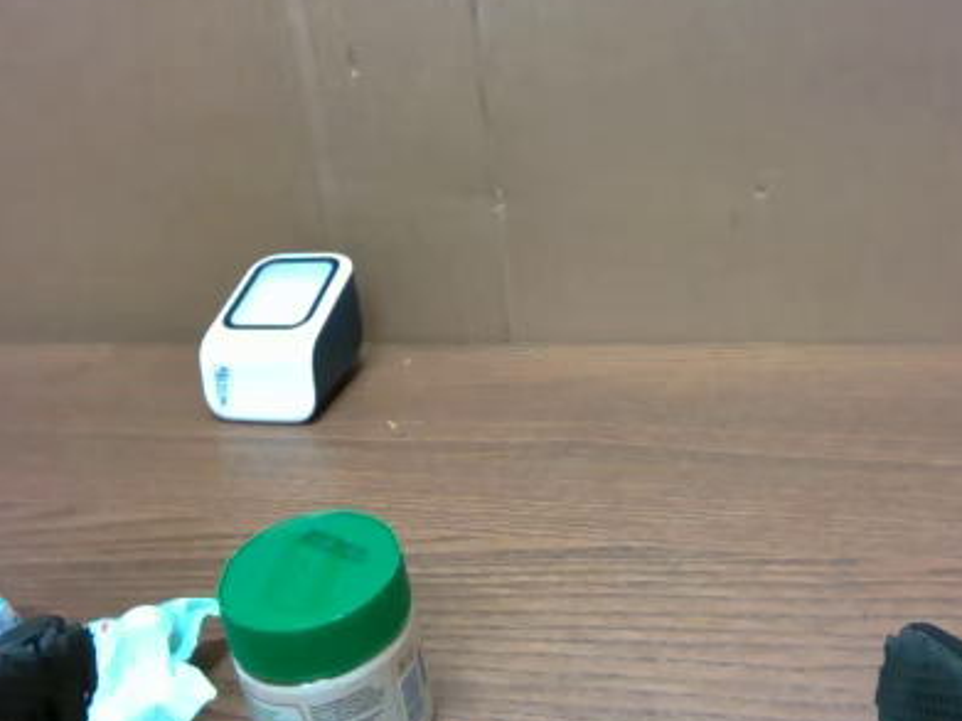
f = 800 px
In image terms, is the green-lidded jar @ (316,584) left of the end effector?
Yes.
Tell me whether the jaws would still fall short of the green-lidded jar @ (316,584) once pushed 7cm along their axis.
Yes.
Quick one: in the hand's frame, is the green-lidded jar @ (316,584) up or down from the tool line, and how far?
Down by 11.1cm.
